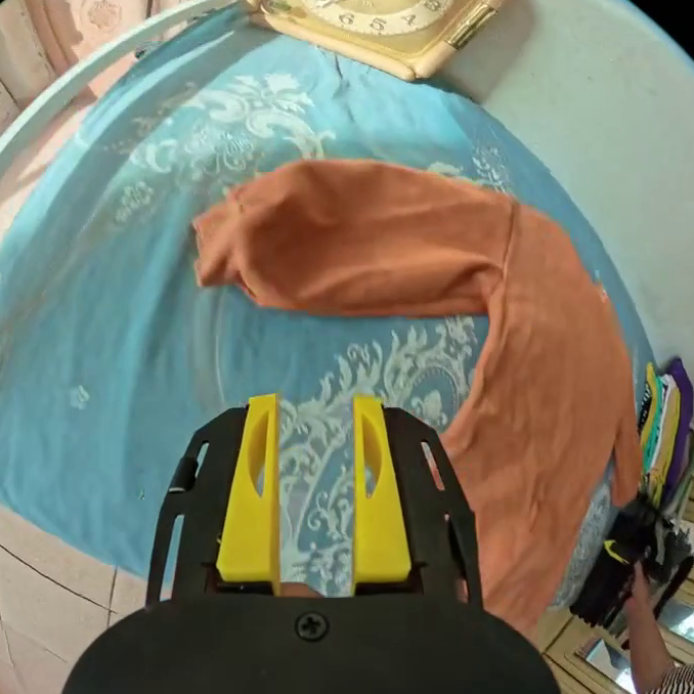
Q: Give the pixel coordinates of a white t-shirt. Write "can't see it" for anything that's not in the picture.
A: can't see it
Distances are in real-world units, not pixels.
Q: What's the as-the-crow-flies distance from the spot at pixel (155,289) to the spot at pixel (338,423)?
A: 11.2 inches
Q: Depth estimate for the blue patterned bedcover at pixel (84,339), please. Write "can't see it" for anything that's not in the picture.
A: 10.1 inches
